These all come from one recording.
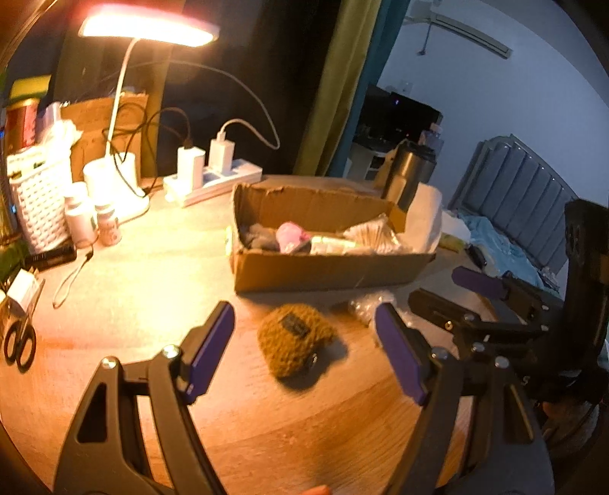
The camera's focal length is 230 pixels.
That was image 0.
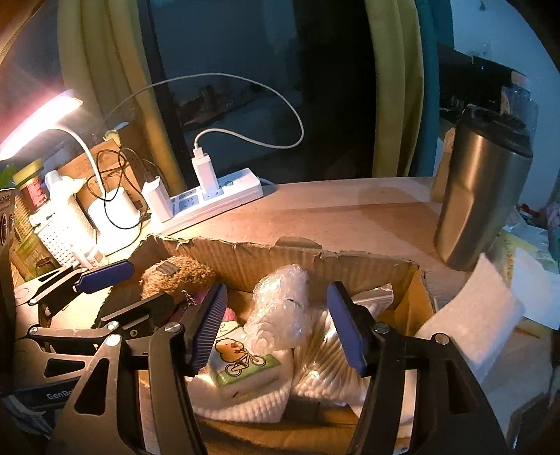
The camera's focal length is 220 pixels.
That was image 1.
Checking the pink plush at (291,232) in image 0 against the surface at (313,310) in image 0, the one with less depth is the surface at (313,310) in image 0.
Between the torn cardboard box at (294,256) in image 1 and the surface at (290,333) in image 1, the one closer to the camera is the surface at (290,333) in image 1.
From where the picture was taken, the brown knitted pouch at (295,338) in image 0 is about 0.182 m away.
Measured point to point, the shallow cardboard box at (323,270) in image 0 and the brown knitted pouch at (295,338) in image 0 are 0.080 m apart.
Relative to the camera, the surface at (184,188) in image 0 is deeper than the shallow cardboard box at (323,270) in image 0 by 0.088 m.
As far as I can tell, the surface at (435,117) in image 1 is 0.575 m from the camera.
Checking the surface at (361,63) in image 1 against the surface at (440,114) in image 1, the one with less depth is the surface at (361,63) in image 1.
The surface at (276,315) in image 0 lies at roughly 0.197 m from the camera.
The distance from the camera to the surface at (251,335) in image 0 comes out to 0.204 m.
